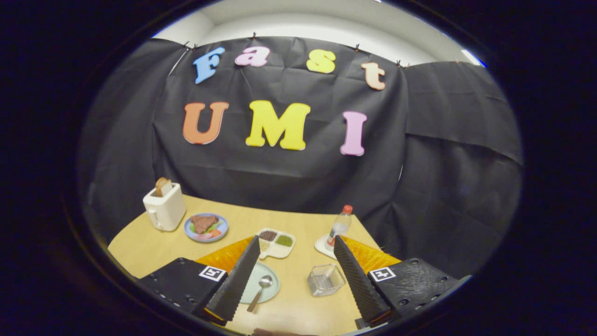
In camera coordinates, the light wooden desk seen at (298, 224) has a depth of 26.1 in.
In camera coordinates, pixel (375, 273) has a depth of 2.4 in.
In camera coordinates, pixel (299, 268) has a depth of 15.4 in.
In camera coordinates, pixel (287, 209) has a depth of 33.9 in.
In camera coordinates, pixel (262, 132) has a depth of 30.3 in.
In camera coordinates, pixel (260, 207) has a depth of 33.0 in.
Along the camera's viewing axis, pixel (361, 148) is 33.4 in out.
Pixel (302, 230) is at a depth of 24.3 in.
